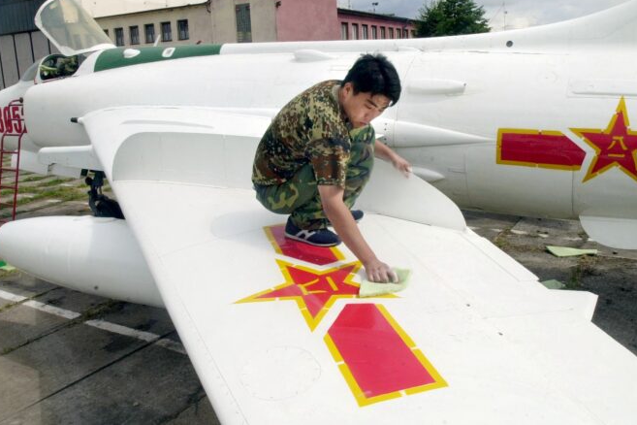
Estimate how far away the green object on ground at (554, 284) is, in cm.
471.5
